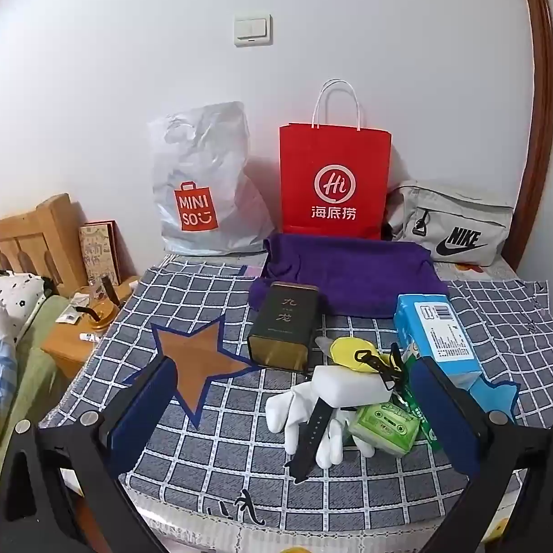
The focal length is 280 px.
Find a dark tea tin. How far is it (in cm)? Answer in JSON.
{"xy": [283, 327], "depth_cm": 35.4}
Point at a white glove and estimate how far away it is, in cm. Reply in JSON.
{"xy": [334, 445], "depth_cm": 25.5}
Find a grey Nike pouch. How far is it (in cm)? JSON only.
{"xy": [449, 223], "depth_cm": 55.9}
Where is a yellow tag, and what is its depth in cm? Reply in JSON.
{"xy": [351, 352], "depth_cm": 29.8}
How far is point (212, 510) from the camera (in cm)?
20.2
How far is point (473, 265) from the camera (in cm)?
60.5
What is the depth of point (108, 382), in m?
0.317
